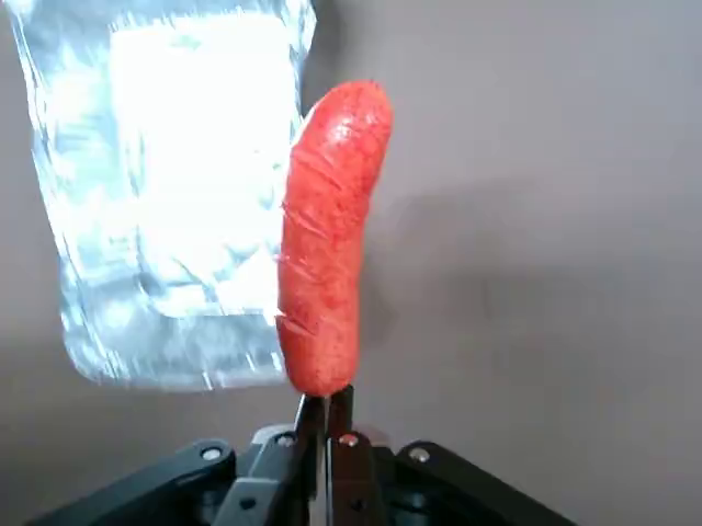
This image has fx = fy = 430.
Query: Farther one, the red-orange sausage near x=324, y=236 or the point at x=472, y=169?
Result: point at x=472, y=169
